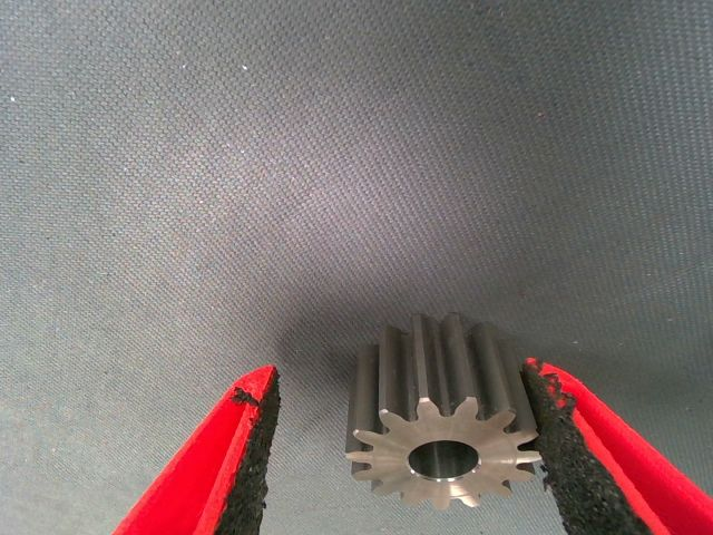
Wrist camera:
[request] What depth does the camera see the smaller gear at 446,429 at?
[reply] 3.2 inches
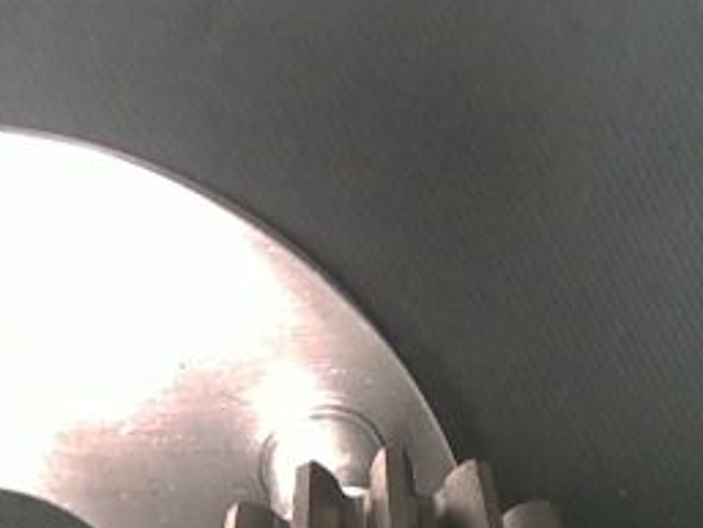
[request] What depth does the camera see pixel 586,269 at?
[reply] 5.6 inches
